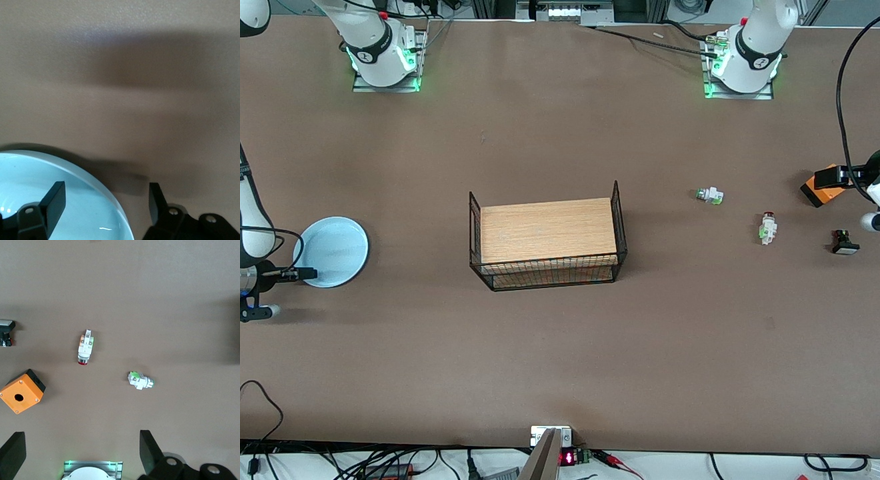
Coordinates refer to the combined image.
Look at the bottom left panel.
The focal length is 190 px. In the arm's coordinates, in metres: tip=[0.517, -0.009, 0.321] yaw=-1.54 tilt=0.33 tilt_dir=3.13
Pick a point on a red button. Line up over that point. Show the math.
Red button: at (85, 347)
Spot straight below the gripper: (93, 332)
Error right in the image ≈ -0.019 m
Error up in the image ≈ -0.027 m
Image right, in the arm's axes = (cos(yaw), sin(yaw)) = (cos(-1.54), sin(-1.54)) = (0.031, -1.000)
Image up, in the arm's axes = (-sin(yaw), cos(yaw)) = (1.000, 0.031)
Move = error right * image right + error up * image up = -0.019 * (0.031, -1.000) + (-0.027) * (1.000, 0.031) = (-0.028, 0.018) m
Goal = tip + move = (0.517, -0.009) + (-0.028, 0.018) = (0.489, 0.009) m
Length of the move = sqrt((-0.028)^2 + 0.018^2) = 0.033 m
Lined up already (within 0.02 m)? 0.033 >= 0.02, so no
